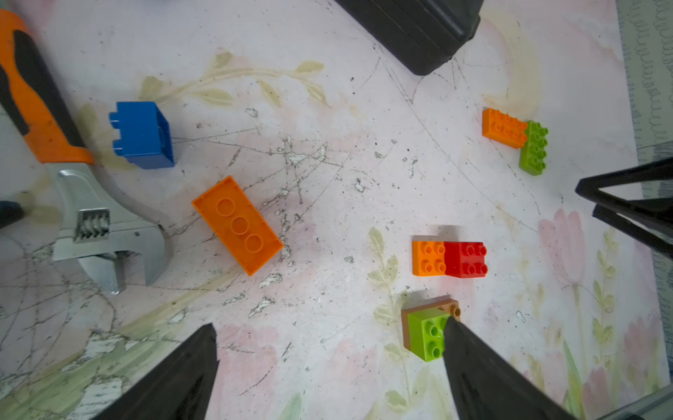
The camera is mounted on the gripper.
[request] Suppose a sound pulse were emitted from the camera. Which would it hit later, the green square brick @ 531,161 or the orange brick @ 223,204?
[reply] The green square brick
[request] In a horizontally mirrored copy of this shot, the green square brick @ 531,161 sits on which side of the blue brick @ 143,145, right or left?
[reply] Left
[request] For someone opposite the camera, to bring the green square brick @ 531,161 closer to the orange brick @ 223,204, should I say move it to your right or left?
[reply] Right
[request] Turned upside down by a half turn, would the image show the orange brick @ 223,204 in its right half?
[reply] Yes
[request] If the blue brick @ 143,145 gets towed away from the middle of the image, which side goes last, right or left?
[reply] Right
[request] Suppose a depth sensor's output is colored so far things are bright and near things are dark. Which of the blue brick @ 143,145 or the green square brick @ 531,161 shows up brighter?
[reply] The green square brick
